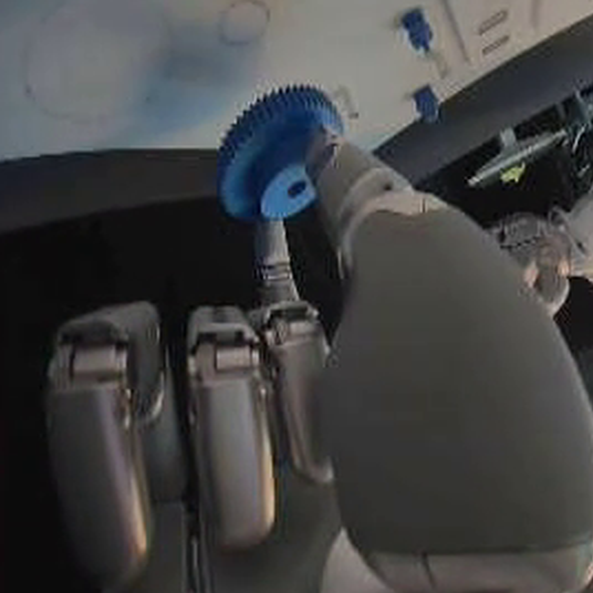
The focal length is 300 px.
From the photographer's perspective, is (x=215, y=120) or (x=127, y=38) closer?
(x=127, y=38)

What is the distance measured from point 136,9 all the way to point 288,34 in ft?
0.252

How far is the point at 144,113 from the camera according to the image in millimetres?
140

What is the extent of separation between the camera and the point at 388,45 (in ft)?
0.529

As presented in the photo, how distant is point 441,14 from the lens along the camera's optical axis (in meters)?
0.140

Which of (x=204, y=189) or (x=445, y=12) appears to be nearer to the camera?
(x=445, y=12)

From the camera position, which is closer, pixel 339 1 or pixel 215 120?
pixel 339 1

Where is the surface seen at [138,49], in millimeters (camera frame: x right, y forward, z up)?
(-71, 102, 81)

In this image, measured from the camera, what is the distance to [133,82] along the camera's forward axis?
117 millimetres

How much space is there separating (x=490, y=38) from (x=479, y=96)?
15.7 cm

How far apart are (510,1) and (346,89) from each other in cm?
13.1

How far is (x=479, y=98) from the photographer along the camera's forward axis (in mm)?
298

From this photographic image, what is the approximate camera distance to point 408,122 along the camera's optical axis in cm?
30.3

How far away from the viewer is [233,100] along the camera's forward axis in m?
0.165

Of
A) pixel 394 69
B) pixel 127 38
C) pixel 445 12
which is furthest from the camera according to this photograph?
pixel 394 69

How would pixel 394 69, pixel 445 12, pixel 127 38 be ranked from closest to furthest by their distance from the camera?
pixel 127 38
pixel 445 12
pixel 394 69

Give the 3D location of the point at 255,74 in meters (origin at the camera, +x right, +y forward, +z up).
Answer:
(-0.026, 0.150, 0.099)

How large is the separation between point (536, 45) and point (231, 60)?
0.299m

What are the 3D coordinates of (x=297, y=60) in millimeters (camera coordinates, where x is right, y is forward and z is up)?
(-3, 152, 109)

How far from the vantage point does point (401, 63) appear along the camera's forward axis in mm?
185

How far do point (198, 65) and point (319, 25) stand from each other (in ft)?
0.212

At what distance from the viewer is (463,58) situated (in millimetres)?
196

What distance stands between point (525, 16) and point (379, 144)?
8.31 inches
